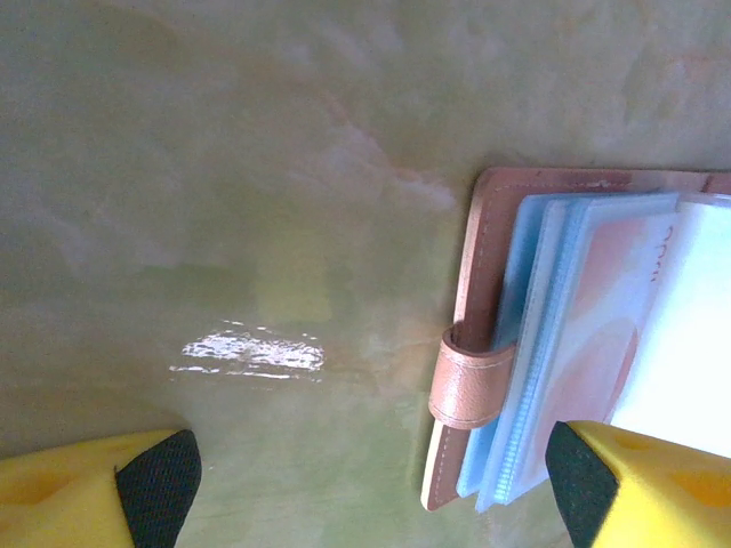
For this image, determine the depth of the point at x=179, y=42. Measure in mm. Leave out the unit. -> 62
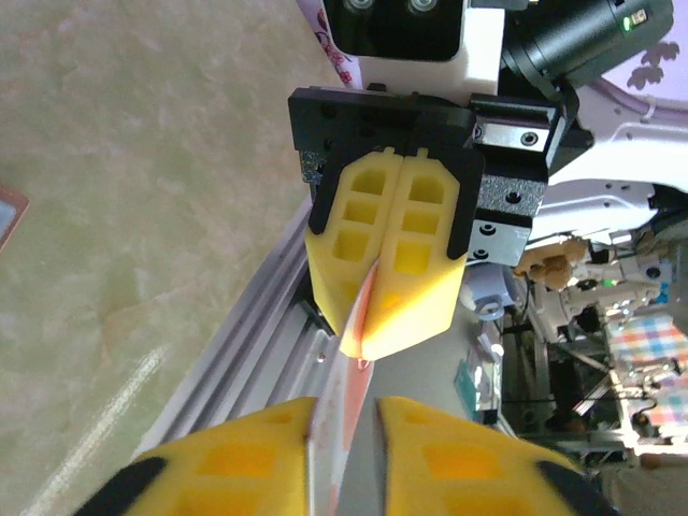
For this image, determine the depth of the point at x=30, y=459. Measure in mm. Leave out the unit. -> 232
